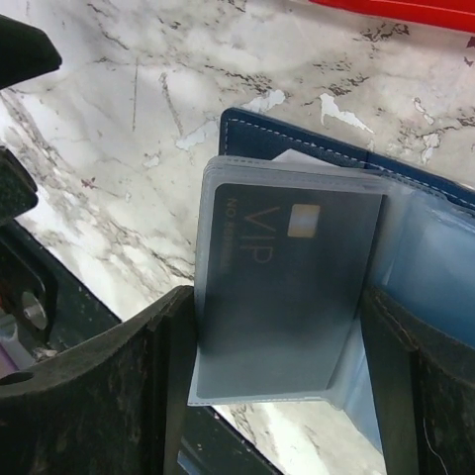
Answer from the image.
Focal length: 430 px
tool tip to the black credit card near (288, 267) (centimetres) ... 1.9
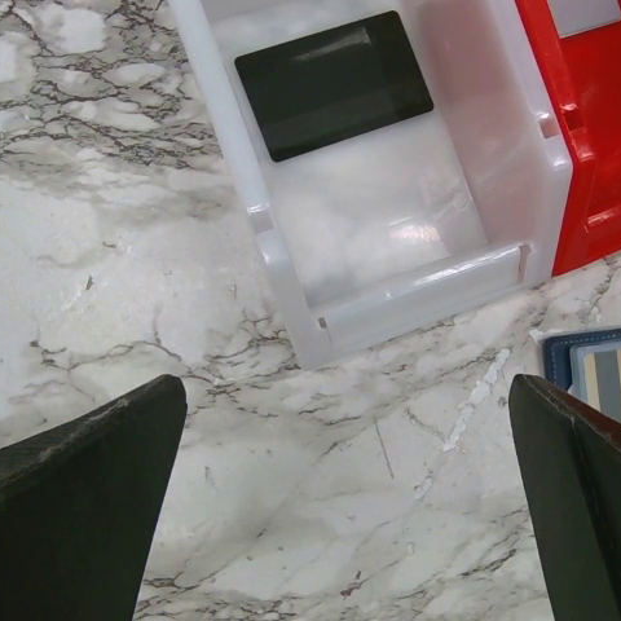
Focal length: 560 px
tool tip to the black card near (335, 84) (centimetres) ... 17.9
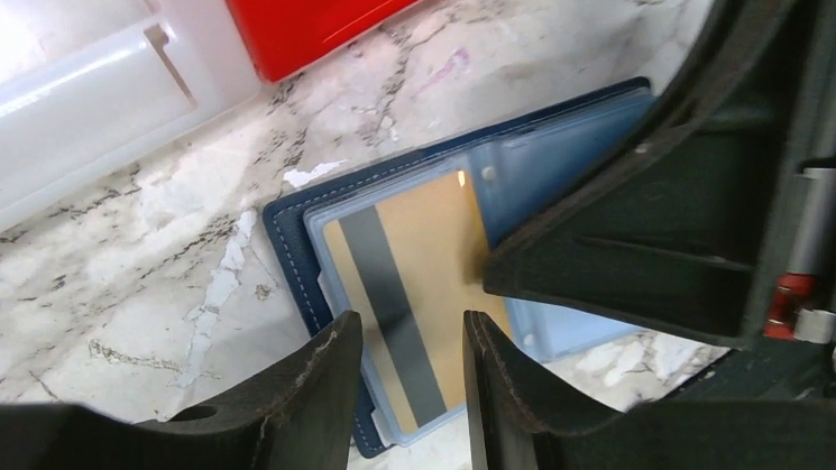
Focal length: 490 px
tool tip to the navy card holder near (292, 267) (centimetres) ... 4.4
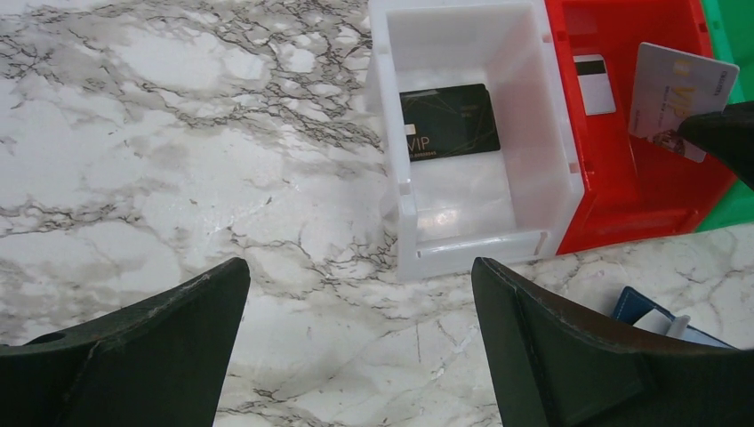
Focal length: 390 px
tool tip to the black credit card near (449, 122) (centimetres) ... 20.5
